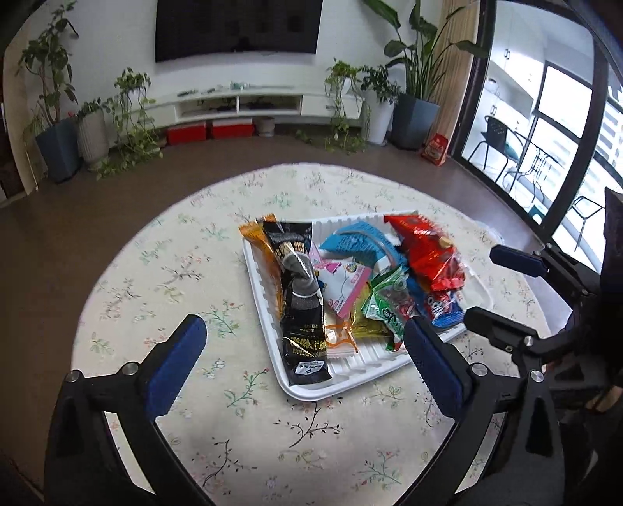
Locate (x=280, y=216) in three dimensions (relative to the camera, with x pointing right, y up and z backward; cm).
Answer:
(-3.4, 4.7, -34.1)

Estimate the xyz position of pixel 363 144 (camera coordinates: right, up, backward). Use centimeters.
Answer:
(51.2, 90.0, -187.9)

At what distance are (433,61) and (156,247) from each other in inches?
95.71

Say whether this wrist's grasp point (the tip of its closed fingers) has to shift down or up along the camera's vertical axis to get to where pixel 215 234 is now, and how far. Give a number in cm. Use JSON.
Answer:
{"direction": "up", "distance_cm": 5.5}

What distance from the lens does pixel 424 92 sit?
161.5 centimetres

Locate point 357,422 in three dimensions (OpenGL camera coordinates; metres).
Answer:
(0.045, -0.146, -0.161)

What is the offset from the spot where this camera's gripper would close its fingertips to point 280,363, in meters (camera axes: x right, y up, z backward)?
(-0.017, -0.050, -0.035)

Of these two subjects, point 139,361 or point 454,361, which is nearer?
point 454,361

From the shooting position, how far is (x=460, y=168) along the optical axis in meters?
2.05

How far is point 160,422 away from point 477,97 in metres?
3.02

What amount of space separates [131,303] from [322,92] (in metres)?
1.97

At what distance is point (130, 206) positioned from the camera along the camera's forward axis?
1073 millimetres

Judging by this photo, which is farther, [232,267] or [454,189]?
[454,189]

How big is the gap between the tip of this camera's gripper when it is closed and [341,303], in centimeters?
7.8

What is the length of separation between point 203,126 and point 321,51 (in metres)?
1.19

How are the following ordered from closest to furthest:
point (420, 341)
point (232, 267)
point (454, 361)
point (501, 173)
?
1. point (454, 361)
2. point (420, 341)
3. point (232, 267)
4. point (501, 173)

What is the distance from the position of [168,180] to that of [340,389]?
1507 mm

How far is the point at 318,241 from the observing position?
30.5 centimetres

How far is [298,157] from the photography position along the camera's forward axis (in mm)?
1584

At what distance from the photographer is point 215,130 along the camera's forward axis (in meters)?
1.69

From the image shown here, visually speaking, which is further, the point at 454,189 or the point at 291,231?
the point at 454,189

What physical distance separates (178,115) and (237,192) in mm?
1671

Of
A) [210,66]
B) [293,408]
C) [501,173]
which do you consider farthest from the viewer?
[501,173]

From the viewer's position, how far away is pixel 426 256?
231mm

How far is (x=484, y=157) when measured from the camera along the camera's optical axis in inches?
78.79

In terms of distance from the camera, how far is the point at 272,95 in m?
1.54

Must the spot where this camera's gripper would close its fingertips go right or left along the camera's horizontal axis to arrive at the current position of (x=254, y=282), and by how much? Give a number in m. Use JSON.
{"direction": "left", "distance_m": 0.045}
